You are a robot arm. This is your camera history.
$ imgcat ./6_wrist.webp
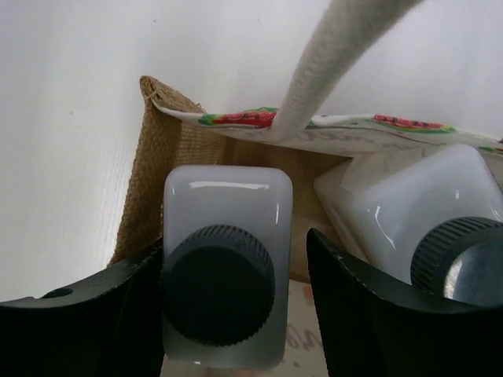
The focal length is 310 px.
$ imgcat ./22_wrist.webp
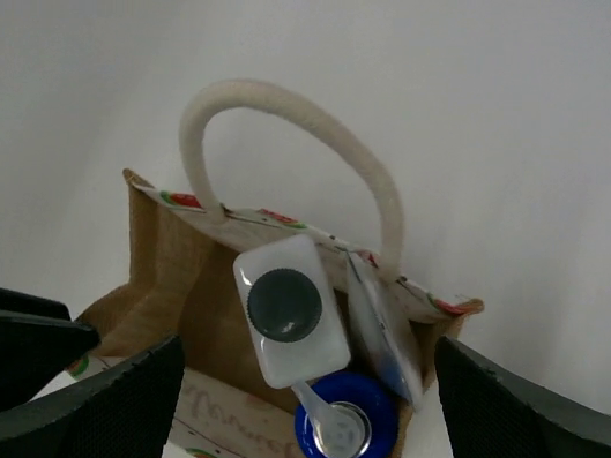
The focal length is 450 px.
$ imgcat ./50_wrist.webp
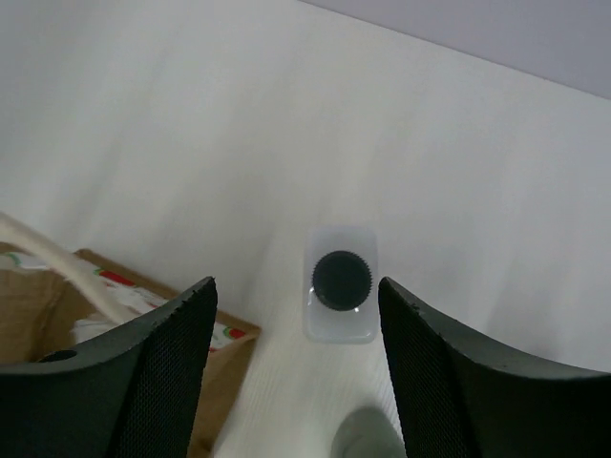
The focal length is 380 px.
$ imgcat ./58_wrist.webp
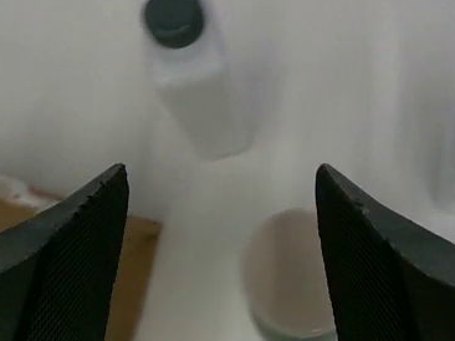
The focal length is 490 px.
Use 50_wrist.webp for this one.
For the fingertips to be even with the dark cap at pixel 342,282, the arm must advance 3.4 cm.
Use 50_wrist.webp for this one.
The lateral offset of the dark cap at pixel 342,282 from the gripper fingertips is 2.5 cm right.
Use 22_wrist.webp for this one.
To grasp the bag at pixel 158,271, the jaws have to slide left.
